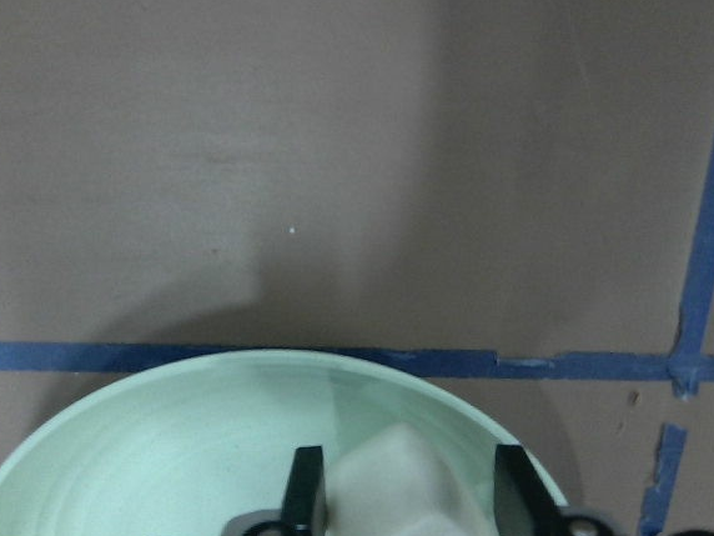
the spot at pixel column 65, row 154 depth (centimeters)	16.5
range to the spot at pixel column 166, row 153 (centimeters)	16.5
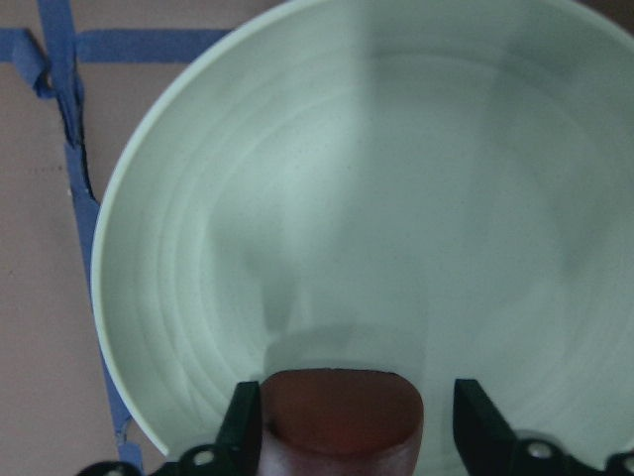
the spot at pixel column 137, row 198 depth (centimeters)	13.7
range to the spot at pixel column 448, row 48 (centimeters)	13.2
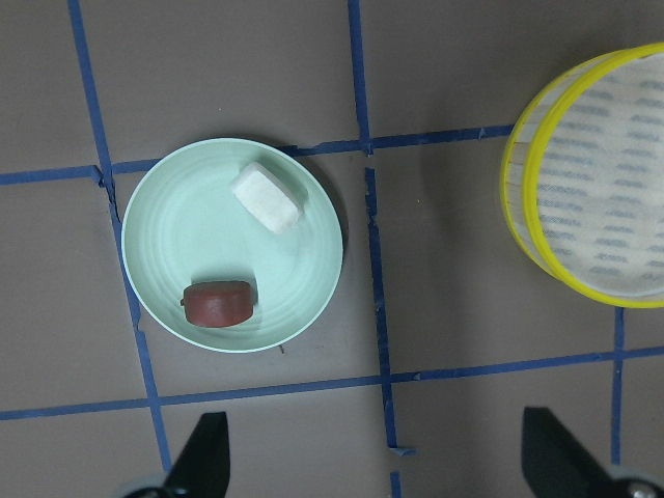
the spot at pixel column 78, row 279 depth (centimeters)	47.0
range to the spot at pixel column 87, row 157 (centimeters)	44.4
